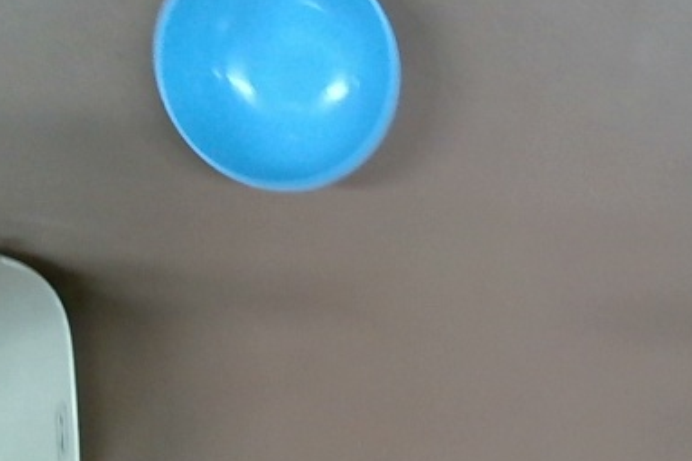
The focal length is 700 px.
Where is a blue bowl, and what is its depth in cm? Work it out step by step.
Location: (277, 60)
Edge pixels: (154, 64), (398, 64)
Size in pixels = 398 - 154 = 244 px
Actual size ≈ 13.6 cm
Depth = focal length × actual size / size in pixels = 700 × 13.6 / 244 = 39.0 cm
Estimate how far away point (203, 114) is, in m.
0.414
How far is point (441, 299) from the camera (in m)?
0.503
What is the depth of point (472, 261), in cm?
49.4
